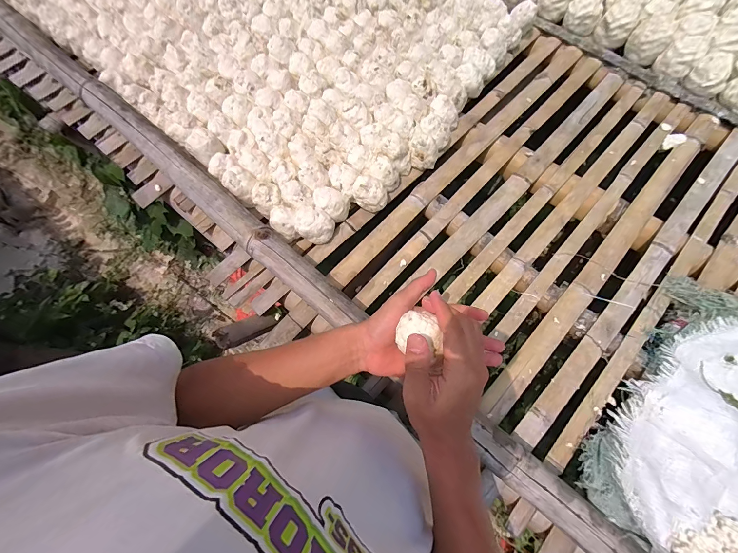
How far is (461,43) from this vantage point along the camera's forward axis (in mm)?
812

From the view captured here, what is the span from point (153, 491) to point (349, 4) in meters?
1.071

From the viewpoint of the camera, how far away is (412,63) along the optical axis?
0.794 metres

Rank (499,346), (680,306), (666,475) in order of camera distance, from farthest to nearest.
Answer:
(680,306) → (666,475) → (499,346)

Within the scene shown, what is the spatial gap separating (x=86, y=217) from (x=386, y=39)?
1.543 meters

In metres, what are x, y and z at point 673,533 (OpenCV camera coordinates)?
(0.455, 0.385, 0.494)

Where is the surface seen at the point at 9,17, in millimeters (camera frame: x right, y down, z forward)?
(-839, -604, 771)

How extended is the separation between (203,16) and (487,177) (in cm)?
80.6

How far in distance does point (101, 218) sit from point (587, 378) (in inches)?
74.38

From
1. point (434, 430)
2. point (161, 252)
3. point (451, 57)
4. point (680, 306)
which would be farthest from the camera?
point (161, 252)

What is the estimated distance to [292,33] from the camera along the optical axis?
81.3 centimetres

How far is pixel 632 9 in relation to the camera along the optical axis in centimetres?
79.6

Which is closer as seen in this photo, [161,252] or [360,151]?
[360,151]

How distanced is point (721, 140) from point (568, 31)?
45.4 cm

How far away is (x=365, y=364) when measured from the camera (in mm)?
390

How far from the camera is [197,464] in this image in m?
0.190

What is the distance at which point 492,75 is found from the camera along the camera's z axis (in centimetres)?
83.3

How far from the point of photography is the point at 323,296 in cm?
55.6

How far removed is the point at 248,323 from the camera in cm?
61.1

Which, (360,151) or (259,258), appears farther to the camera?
(360,151)

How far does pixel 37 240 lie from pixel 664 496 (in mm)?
2345

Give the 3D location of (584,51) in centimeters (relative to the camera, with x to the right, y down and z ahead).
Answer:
(56.5, -59.0, 86.7)

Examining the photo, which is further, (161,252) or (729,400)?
(161,252)
